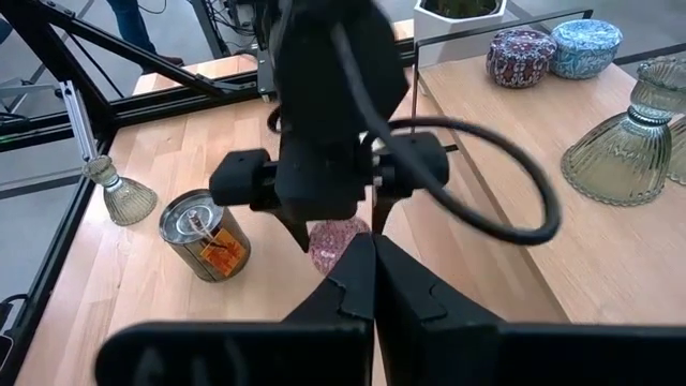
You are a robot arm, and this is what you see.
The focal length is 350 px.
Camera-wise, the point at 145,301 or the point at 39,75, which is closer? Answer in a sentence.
From the camera's viewpoint, the closer of the point at 145,301 and the point at 39,75 is the point at 145,301.

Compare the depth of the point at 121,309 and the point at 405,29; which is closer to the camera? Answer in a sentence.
Comparing the point at 121,309 and the point at 405,29, the smaller distance from the camera belongs to the point at 121,309.

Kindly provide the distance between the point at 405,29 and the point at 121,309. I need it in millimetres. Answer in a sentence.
Going straight from the point at 405,29 to the point at 121,309 covers 729 mm.

